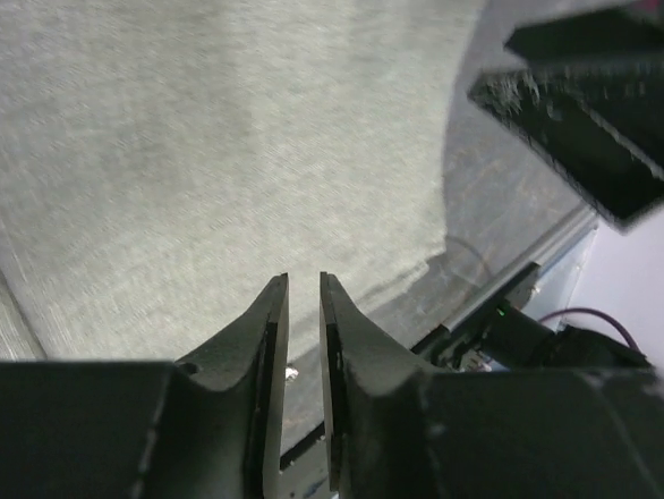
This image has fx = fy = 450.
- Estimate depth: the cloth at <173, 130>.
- Approximately 6.7 in
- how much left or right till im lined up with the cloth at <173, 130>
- 1.9 in left
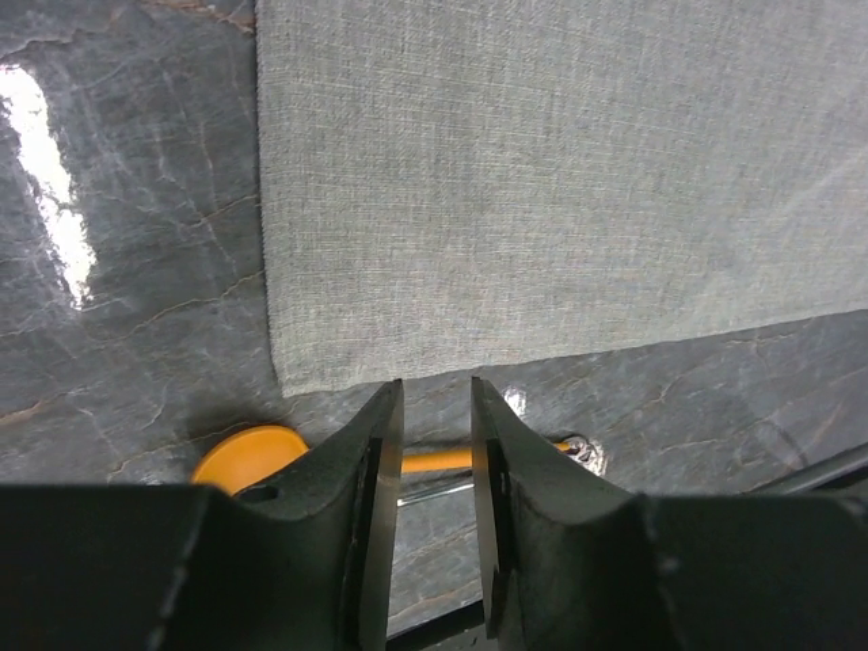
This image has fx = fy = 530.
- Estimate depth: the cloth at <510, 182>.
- Approximately 7.7 in
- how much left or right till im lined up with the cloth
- 1.1 in right
